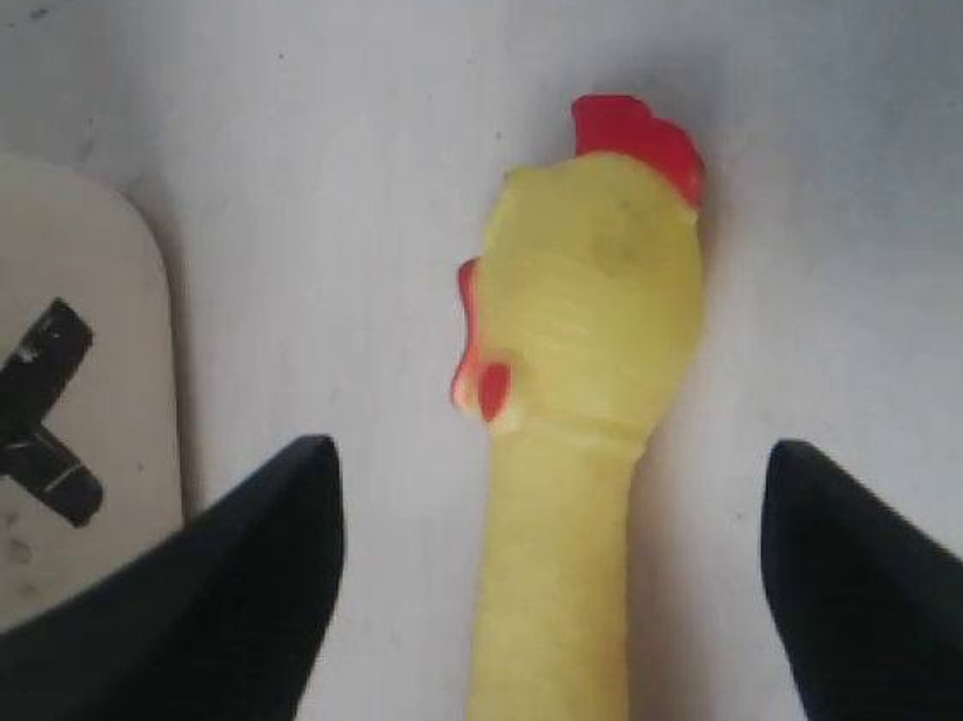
Question: Estimate the vertical offset, in the gripper's frame, from the end-effector axis to the yellow rubber chicken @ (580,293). (in cm)
Answer: In the gripper's frame, the yellow rubber chicken sits relative to its pointing line, up or down, at 1.7 cm up.

Question: How far off is the yellow rubber chicken from whoever took this picture (cm)?
Answer: The yellow rubber chicken lies at roughly 14.4 cm from the camera.

Question: To get my fingers lined up with the yellow rubber chicken, which way and how far do I move sideways (cm)?
Answer: The lateral move that lines the hand up with the yellow rubber chicken is 0.4 cm right.

